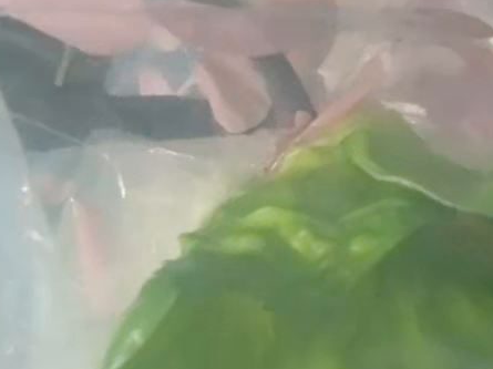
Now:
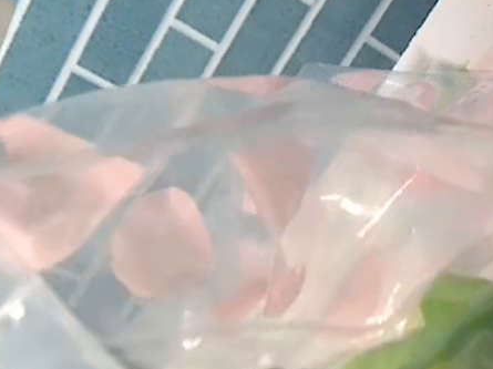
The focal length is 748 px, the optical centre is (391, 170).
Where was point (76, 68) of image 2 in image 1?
out of view
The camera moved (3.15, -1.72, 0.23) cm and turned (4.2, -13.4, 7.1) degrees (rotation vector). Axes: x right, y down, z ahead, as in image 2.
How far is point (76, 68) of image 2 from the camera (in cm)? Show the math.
Match in image 1: out of view, so can't triangulate
Depth by eye ≈ 52.6 cm
